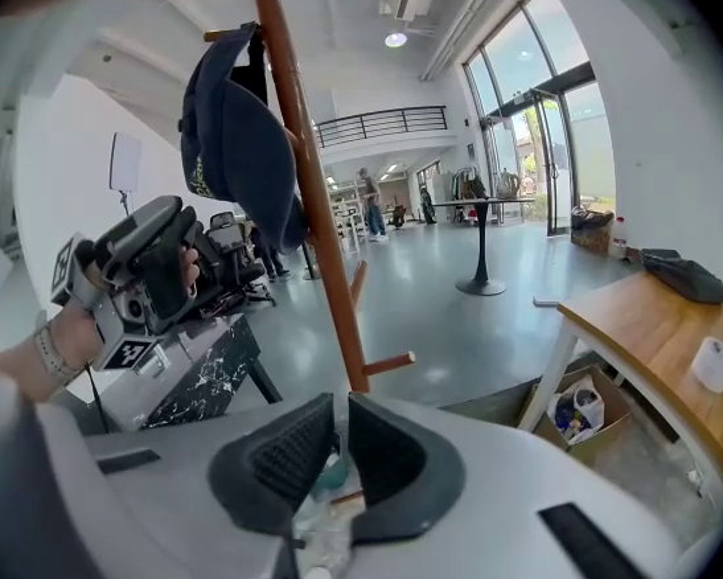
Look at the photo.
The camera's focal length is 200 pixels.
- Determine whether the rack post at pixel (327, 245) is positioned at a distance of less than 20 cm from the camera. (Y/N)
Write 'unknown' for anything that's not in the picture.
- N
